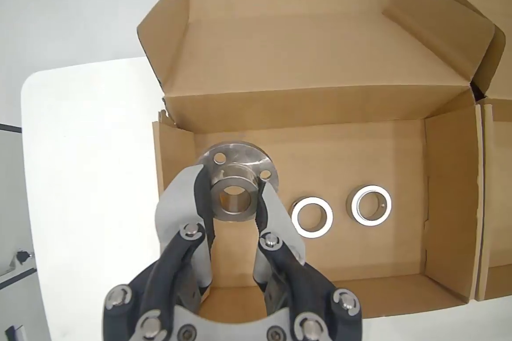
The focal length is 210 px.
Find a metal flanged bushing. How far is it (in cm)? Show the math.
Position in the image: (382, 212)
Edges: (346, 205), (391, 205)
Size in pixels = 391 - 346 = 45 px
Actual size ≈ 5.4 cm
Distance = focal length × actual size / size in pixels = 210 × 5.4 / 45 = 25.2 cm
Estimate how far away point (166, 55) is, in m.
0.210
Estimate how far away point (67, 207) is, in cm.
27.7
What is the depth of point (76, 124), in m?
0.270
